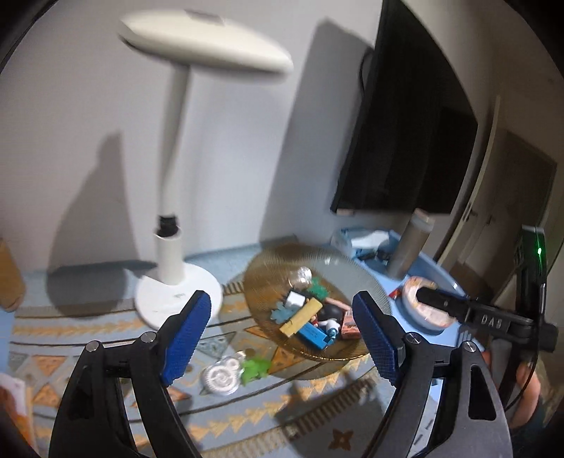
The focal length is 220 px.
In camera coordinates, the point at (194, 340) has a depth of 8.8 cm.
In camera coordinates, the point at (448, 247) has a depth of 146.0 cm.
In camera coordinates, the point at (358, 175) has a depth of 39.5 cm.
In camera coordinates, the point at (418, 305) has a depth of 45.7 cm.
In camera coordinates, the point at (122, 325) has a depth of 26.0 cm.
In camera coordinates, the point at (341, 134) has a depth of 44.5 cm.
